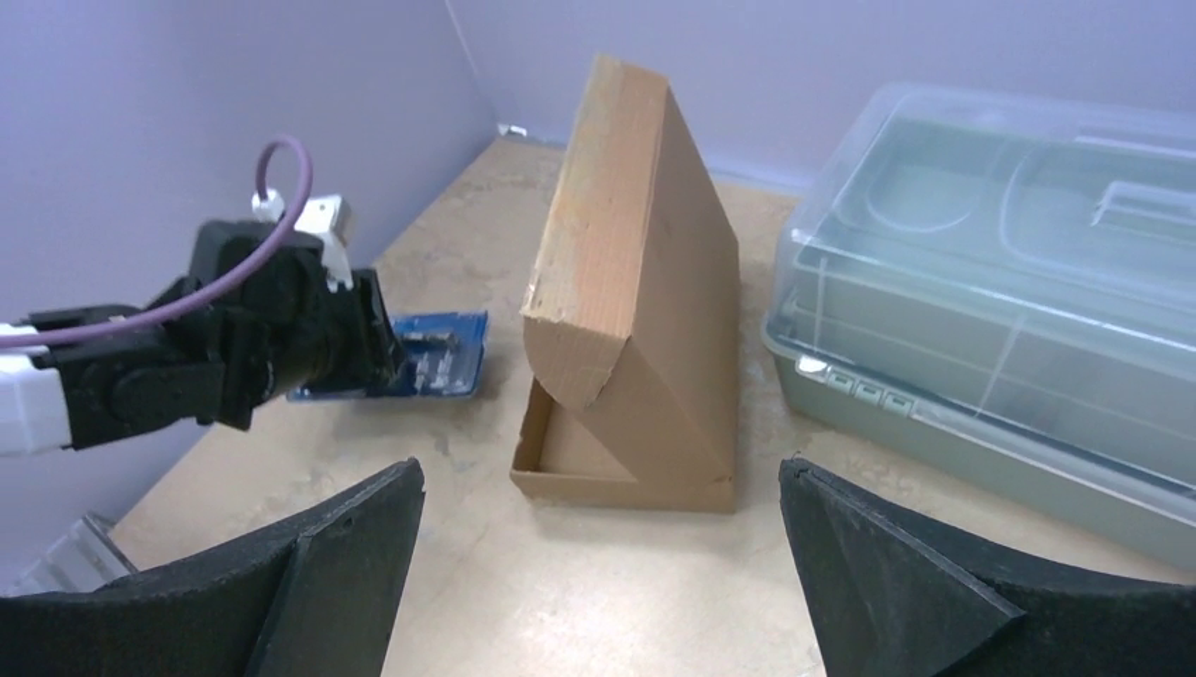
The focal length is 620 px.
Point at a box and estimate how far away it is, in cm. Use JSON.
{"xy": [629, 310], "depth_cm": 34.2}
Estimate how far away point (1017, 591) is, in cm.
6.2
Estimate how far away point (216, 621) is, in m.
0.07
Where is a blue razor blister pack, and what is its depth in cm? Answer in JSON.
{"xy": [442, 337], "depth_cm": 60.8}
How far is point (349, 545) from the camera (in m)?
0.10
